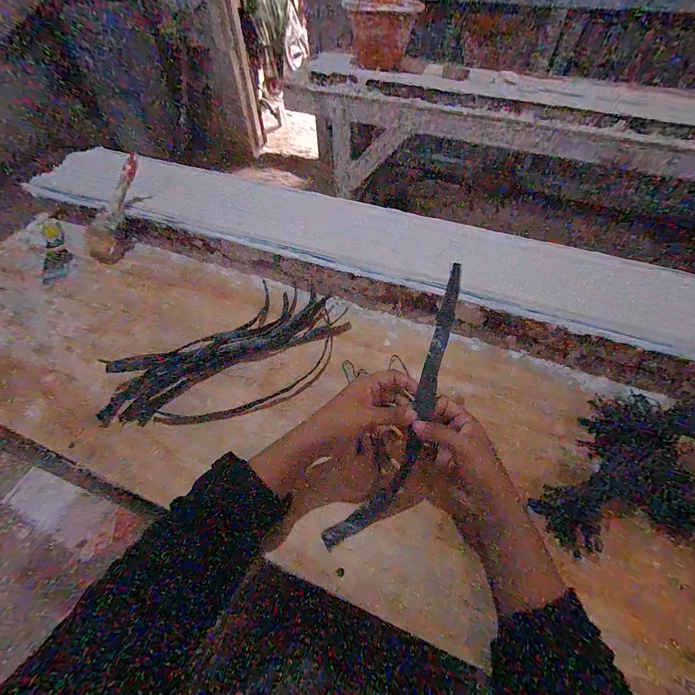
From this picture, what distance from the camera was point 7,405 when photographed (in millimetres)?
408

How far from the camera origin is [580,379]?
472mm

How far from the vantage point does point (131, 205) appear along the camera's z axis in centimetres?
62.1

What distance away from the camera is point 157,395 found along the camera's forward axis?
17.45 inches

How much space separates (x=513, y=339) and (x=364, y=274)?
24.4cm

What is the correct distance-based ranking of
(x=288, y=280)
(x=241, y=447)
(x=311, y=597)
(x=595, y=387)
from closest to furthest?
(x=311, y=597) < (x=241, y=447) < (x=595, y=387) < (x=288, y=280)

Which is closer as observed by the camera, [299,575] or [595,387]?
[299,575]

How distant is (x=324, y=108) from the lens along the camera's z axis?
4.043 ft

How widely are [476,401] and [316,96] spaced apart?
1.309 metres

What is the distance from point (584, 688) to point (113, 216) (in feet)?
2.811

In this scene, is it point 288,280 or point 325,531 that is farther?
point 288,280

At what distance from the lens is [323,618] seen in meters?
0.323

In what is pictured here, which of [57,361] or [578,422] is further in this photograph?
[57,361]

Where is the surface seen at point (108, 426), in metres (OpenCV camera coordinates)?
(-0.303, 0.100, 0.426)

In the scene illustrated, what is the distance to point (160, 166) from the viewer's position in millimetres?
633

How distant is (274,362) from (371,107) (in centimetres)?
111.8

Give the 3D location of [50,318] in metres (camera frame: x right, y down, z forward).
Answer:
(-0.486, -0.048, 0.551)

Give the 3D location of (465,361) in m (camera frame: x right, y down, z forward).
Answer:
(0.172, 0.020, 0.489)

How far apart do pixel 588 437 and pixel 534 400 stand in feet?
0.238

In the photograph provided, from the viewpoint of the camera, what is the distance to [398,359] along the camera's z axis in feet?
1.621

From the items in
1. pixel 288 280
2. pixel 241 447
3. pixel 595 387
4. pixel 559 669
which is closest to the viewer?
pixel 559 669

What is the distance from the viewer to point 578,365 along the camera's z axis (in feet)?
1.591

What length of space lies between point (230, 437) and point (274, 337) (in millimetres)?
162
